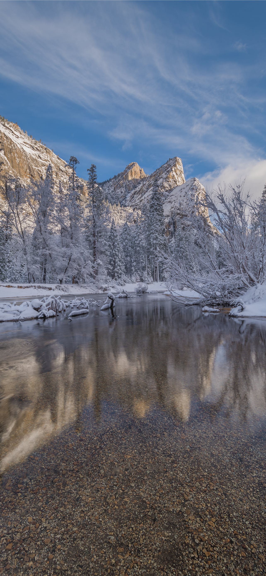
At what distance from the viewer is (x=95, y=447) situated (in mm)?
2025

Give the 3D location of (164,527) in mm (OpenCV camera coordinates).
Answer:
(181, 1362, 1277)

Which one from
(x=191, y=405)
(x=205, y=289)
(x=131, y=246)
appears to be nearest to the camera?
(x=191, y=405)

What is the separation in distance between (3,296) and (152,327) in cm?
1625

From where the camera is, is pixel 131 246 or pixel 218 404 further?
pixel 131 246

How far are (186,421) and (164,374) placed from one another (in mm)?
1368

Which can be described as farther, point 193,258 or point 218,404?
point 193,258

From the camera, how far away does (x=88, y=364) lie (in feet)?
14.2

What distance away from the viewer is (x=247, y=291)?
37.8 ft

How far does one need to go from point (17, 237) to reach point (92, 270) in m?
10.9

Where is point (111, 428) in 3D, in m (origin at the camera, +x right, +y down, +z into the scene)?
(-0.22, 1.46, 2.34)

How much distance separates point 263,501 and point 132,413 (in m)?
1.45

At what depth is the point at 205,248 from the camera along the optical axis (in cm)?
1239

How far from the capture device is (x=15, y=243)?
2902 cm

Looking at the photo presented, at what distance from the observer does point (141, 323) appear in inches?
359

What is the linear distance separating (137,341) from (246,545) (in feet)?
16.3

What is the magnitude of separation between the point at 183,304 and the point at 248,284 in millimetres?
5271

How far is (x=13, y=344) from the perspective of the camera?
6113 millimetres

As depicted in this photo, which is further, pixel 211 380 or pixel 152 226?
pixel 152 226

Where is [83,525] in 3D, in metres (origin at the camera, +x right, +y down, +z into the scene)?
(-0.29, 1.39, 1.32)

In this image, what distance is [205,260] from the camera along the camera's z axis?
12.8 m

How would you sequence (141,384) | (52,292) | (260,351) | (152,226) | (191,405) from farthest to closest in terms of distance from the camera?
(152,226), (52,292), (260,351), (141,384), (191,405)

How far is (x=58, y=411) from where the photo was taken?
2654 millimetres
